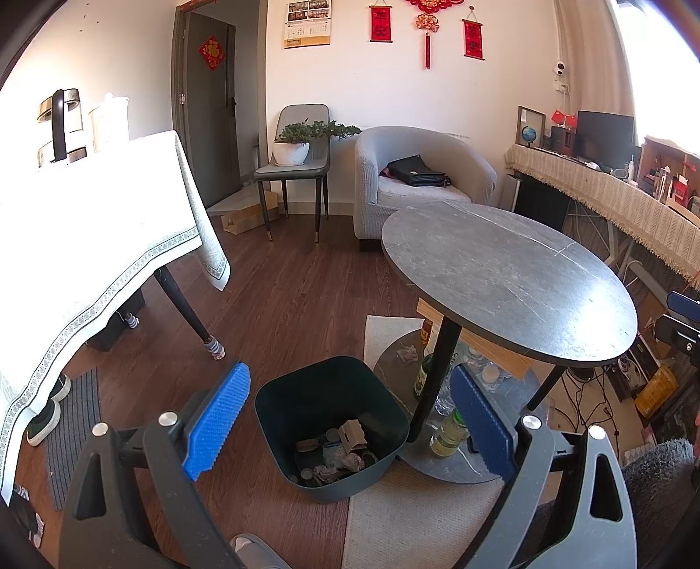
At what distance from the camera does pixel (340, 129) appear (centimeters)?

141.1 cm

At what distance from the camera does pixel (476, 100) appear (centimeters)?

132.6 cm

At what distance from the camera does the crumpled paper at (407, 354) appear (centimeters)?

70.9 cm

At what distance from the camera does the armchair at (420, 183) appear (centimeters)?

132.2 cm

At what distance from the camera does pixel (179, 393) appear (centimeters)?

71.1 cm

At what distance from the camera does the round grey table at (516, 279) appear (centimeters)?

31.0 cm

